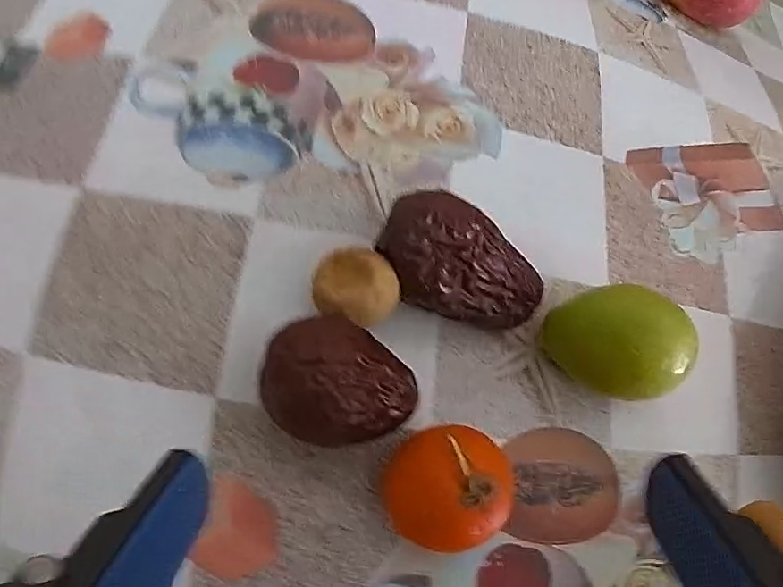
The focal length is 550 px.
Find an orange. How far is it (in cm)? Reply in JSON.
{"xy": [450, 487], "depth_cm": 13.4}
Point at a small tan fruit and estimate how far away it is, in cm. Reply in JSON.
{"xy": [356, 284], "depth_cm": 15.4}
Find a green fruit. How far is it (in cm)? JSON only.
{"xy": [621, 342], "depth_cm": 16.2}
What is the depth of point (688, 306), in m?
0.212
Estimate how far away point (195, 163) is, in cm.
17.9
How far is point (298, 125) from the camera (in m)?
0.194
